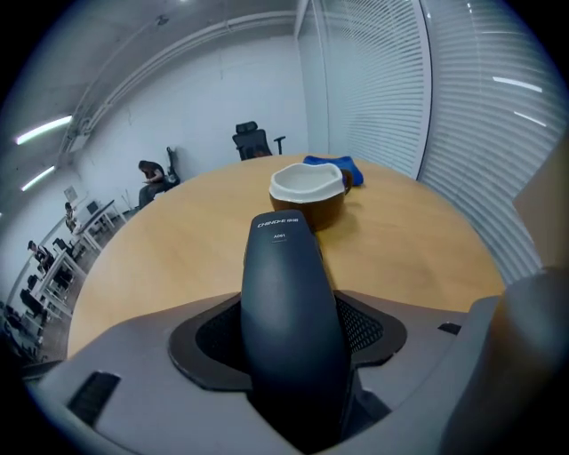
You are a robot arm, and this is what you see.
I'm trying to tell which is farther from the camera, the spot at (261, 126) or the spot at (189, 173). spot at (189, 173)
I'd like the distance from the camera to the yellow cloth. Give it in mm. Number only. yellow cloth not found
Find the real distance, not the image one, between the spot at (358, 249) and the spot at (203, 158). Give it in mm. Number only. 3216
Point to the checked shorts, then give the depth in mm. not visible
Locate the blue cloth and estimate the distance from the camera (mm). (345, 164), 314 mm
